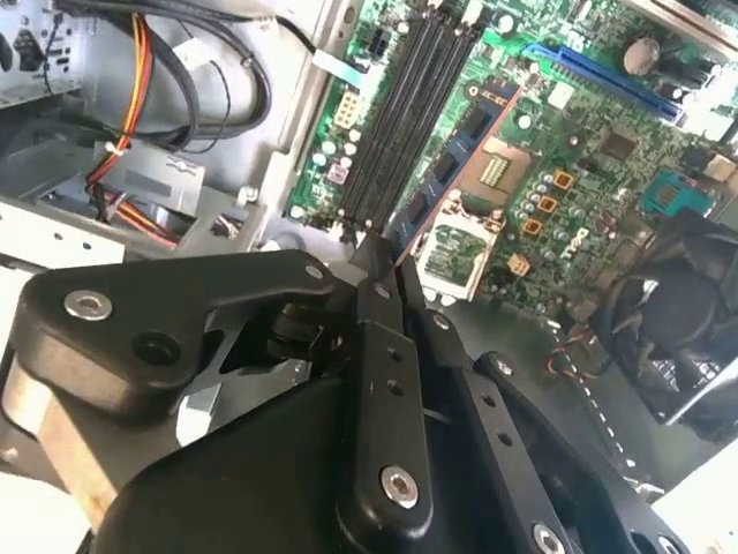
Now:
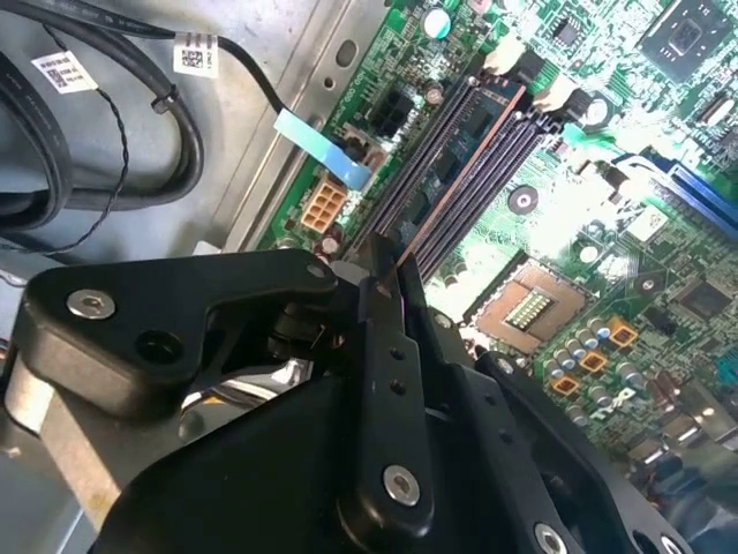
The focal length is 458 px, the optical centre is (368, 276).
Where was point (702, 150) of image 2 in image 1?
[583, 37]
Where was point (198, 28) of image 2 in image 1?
[263, 12]
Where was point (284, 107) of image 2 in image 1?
[317, 48]
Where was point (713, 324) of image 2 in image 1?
[630, 166]
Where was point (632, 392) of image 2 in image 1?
[586, 231]
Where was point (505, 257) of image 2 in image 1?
[469, 132]
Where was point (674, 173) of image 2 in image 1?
[562, 53]
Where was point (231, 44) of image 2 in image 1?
[284, 20]
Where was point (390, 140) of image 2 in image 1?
[382, 62]
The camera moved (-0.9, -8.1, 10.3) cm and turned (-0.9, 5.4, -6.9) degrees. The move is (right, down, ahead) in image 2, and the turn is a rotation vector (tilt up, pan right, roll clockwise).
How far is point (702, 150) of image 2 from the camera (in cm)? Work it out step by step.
In image 1: (583, 37)
Lens distortion: small
Corrected for the turn = (583, 37) rotated by (0.9, -5.4, 6.9) degrees = (560, 62)
Parallax in x = 560 − 702 = -142 px
Pixels from centre = 560 − 368 = 192 px
Depth = (focal length × move right − pixels from centre × move ahead) ÷ parallax = (458 × (-0.9) − 192 × 10.3) ÷ (-142) = (-412.2 − 1977.6) ÷ (-142) = -2389.8 ÷ (-142) = 16.8 cm
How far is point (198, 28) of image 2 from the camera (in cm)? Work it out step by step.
In image 1: (263, 12)
Lens distortion: small
Corrected for the turn = (263, 12) rotated by (0.9, -5.4, 6.9) degrees = (250, -18)
Parallax in x = 250 − 198 = 52 px
Pixels from centre = 250 − 368 = -118 px
Depth = (focal length × move right − pixels from centre × move ahead) ÷ parallax = (458 × (-0.9) − (-118) × 10.3) ÷ 52 = (-412.2 − (-1215.4)) ÷ 52 = 803.2 ÷ 52 = 15.4 cm
